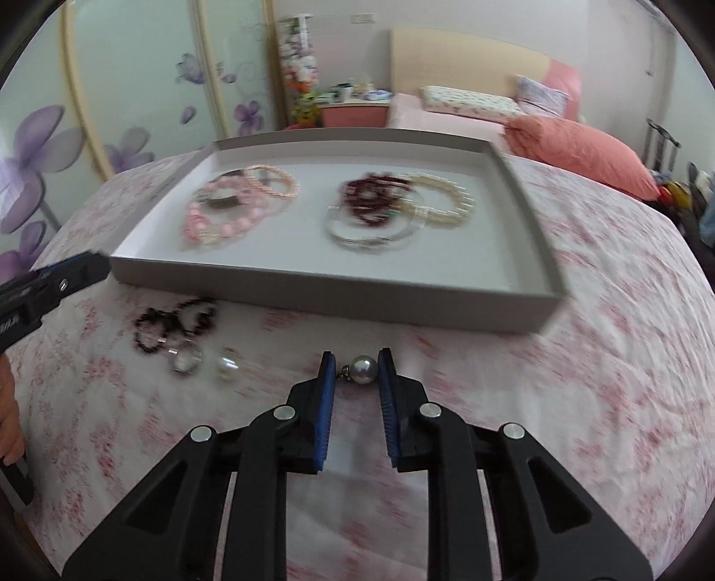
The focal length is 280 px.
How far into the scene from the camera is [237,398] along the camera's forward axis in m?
0.119

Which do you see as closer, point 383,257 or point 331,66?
point 383,257

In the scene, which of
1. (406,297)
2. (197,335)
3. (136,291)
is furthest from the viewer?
(136,291)

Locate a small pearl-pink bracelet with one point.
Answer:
(273, 181)

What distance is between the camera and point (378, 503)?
0.088 meters

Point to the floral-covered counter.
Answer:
[626,358]

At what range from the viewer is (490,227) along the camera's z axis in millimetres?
189

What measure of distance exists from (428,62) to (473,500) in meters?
2.163

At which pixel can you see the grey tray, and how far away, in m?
[313,286], 0.126 m

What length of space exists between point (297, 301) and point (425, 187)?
0.156 meters

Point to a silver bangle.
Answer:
(371, 233)

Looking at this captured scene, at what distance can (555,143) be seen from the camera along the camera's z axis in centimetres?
70.7

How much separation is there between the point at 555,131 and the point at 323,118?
1466 millimetres

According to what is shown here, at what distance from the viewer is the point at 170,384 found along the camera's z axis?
0.402 ft

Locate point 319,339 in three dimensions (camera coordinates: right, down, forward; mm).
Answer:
(-19, 25, 139)

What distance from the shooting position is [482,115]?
1266 mm

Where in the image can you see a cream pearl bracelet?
(443, 199)

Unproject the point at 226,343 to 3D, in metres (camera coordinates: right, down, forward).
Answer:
(-0.072, 0.029, 0.139)

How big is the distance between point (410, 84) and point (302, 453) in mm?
2147

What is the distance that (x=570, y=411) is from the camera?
100 mm

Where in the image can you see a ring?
[186,360]

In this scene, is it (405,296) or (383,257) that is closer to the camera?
(405,296)

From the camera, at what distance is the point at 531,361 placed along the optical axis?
0.122 m
